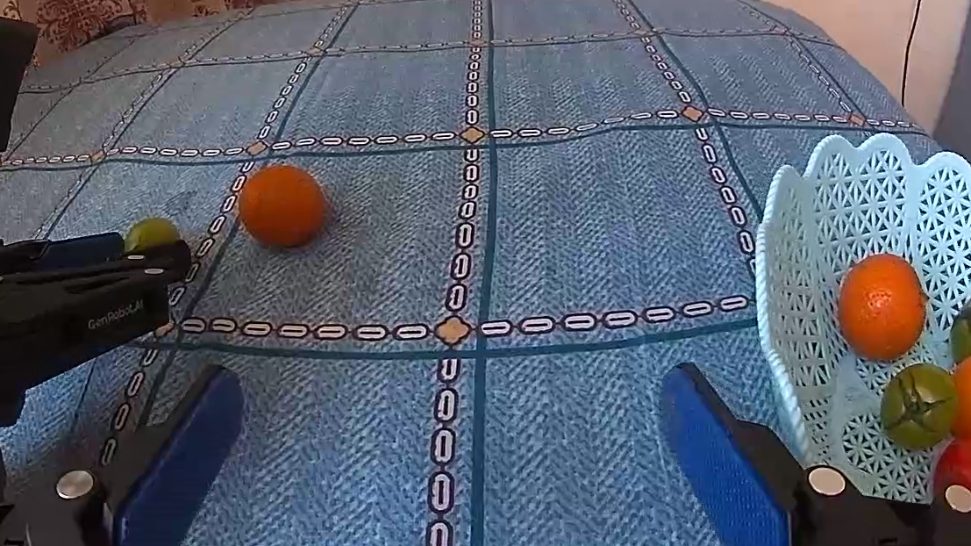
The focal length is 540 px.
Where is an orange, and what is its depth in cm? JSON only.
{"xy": [282, 204], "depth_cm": 22.8}
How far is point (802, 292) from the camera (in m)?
0.145
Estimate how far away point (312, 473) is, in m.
0.160
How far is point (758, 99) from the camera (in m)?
0.288
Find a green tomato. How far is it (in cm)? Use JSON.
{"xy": [152, 231], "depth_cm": 22.1}
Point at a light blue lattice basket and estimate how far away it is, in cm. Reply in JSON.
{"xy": [891, 209], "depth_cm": 16.9}
